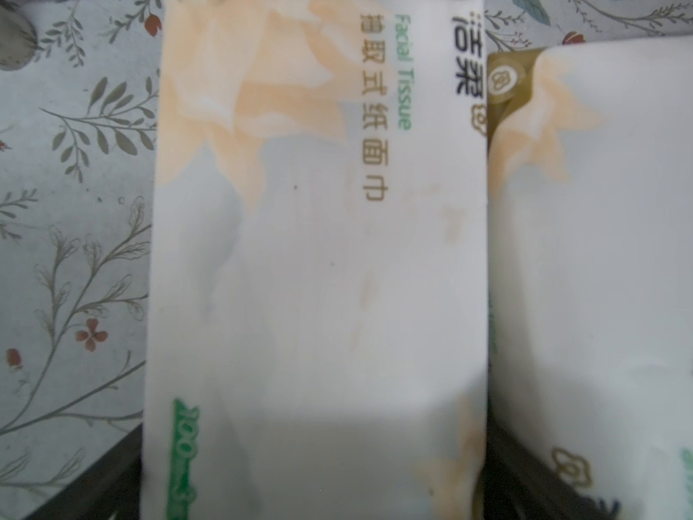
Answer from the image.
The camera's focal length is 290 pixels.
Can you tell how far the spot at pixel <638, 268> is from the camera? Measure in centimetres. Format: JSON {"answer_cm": 7.1}
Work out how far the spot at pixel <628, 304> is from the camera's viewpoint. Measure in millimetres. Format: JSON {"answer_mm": 70}
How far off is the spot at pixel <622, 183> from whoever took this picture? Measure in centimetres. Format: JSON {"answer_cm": 7.4}
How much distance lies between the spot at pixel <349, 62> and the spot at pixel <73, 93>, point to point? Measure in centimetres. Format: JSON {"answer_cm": 13.8}
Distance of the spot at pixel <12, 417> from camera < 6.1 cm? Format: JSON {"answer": false}
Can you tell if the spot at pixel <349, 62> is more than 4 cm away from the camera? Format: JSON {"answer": true}
